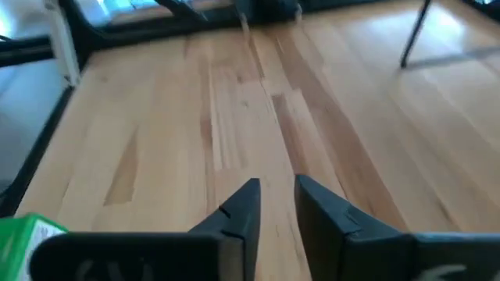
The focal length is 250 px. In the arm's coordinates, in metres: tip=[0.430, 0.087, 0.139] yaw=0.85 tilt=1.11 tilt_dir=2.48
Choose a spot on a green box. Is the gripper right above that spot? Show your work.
Green box: pixel (23, 232)
Spot straight below the gripper: (286, 278)
Error right in the picture ≈ -0.138 m
Error up in the picture ≈ -0.007 m, after correcting for the viewing angle (in raw pixels, the point is above the landing spot)
Picture right, in the arm's axes = (cos(yaw), sin(yaw)) = (cos(0.85), sin(0.85)) = (0.660, 0.751)
Picture up, in the arm's axes = (-sin(yaw), cos(yaw)) = (-0.751, 0.660)
Move = error right × picture right + error up × picture up = -0.138 × (0.660, 0.751) + (-0.007) × (-0.751, 0.660) = (-0.086, -0.108) m
Target = tip + move = (0.430, 0.087) + (-0.086, -0.108) = (0.344, -0.021) m
Length of the move = √((-0.086)² + (-0.108)²) = 0.138 m
Lined up (within 0.02 m)? 0.138 ≥ 0.02, so no
